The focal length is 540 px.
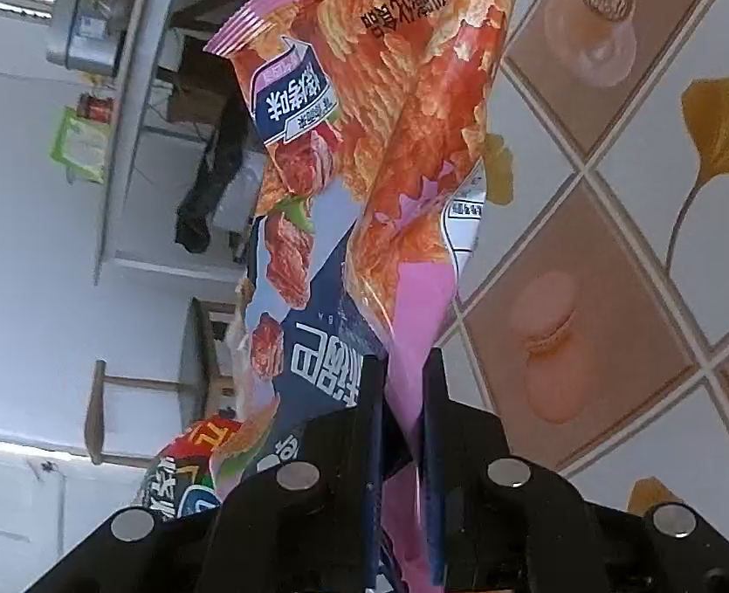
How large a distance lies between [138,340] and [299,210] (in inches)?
75.60

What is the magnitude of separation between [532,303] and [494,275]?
3.1 cm

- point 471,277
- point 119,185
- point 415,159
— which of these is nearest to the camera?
point 415,159

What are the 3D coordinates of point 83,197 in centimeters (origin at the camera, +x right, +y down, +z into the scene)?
(-119.5, -38.8, 202.9)

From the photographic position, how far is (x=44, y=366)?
173.4 cm

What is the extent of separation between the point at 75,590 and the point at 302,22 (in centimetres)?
14.9

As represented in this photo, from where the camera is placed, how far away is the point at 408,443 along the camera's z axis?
0.109 meters

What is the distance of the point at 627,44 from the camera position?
0.179 metres

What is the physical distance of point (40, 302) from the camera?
179.9cm

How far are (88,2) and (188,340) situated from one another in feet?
3.208

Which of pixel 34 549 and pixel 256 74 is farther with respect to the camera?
pixel 34 549

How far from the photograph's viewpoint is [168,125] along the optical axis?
1.812 metres

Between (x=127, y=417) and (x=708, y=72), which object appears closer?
(x=708, y=72)

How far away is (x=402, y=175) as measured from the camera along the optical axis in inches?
4.32

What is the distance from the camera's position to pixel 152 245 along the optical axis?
5.072 ft

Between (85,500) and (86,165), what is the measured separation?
4.185ft

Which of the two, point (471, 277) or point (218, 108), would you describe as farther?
point (218, 108)

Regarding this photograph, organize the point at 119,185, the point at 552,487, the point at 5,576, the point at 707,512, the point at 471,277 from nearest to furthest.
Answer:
1. the point at 552,487
2. the point at 707,512
3. the point at 471,277
4. the point at 119,185
5. the point at 5,576

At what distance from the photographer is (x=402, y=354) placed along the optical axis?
0.109 metres

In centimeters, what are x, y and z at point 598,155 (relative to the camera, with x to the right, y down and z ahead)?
(9.2, -5.4, 19.1)

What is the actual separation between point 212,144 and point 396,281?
1506 millimetres

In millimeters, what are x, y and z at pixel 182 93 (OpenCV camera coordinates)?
(-663, -711, 1759)

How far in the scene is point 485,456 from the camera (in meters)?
0.087
